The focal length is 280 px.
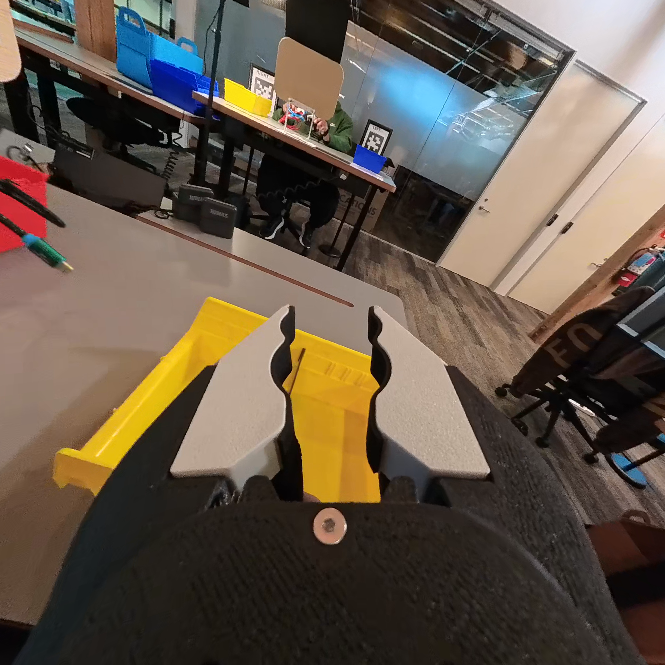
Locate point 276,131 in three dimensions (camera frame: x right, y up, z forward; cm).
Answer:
(-30.7, 109.7, 152.2)

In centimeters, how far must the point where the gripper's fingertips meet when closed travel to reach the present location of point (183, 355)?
25.8

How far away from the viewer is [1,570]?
0.197m

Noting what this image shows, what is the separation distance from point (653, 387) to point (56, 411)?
2250 millimetres

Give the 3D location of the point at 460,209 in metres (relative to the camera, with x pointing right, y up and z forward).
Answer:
(1.719, 1.659, 3.748)

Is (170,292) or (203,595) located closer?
(203,595)

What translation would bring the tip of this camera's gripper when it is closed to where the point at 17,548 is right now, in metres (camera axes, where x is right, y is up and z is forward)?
(-0.233, -0.174, 0.054)

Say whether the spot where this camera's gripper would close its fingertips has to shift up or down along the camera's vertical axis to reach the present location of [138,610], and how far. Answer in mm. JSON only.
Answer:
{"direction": "down", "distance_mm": 54}

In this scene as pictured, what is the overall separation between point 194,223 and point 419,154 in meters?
3.633

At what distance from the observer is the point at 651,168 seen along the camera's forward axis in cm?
322.9

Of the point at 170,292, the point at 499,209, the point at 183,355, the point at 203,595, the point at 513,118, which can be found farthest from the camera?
the point at 499,209

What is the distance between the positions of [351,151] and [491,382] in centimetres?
219.0

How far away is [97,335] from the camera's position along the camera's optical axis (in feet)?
1.198

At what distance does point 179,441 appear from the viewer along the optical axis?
6.9cm

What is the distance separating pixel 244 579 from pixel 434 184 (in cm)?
428.3

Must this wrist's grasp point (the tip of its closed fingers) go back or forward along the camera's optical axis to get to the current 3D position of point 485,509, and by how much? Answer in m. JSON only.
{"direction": "back", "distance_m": 0.097}

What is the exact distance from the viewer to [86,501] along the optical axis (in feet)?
0.790

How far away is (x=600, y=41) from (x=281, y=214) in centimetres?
356.3

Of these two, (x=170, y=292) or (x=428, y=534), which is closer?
(x=428, y=534)

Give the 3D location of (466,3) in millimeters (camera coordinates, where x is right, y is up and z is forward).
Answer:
(1304, 3200, 2718)

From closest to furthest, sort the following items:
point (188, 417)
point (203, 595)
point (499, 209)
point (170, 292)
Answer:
point (203, 595)
point (188, 417)
point (170, 292)
point (499, 209)

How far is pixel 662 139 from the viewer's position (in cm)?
307.5

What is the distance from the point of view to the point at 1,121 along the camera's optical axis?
7.483ft

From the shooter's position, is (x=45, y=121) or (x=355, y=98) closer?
(x=45, y=121)

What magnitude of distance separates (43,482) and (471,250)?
4577 millimetres

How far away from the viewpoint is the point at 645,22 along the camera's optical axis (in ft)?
8.553

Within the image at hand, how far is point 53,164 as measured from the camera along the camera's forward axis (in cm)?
66.6
